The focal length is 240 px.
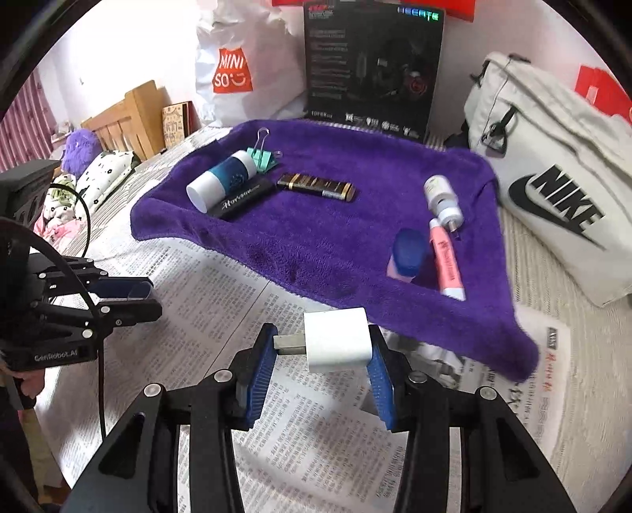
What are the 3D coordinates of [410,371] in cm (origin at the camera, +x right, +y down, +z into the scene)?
(3.4, 3.8, 8.1)

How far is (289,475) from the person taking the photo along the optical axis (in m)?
0.101

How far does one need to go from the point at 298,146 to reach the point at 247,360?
0.291m

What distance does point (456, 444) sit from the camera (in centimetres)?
10.6

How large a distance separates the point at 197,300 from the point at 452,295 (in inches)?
7.64

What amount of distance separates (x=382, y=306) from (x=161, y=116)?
0.962 m

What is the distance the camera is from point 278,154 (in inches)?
11.65

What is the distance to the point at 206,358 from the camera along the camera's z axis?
0.148m

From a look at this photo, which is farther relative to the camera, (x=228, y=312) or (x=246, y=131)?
(x=246, y=131)

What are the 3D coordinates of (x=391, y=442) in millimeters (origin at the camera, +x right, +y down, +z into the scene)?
(42, 104, 114)

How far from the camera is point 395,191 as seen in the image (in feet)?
0.794

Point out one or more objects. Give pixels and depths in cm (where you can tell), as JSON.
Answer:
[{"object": "pink tube", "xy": [446, 263], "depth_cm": 17.1}, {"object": "purple towel", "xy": [336, 229], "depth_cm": 21.0}, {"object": "small dropper bottle", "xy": [442, 199], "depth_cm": 20.3}, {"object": "wooden headboard", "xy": [126, 118]}, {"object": "white USB charger", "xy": [338, 343], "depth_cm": 10.0}]

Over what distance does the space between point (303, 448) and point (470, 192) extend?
0.280 metres

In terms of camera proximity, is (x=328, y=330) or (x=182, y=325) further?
(x=182, y=325)

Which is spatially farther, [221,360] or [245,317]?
[245,317]

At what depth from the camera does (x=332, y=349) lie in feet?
0.322

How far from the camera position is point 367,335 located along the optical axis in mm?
101

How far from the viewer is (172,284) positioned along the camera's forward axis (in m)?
0.185
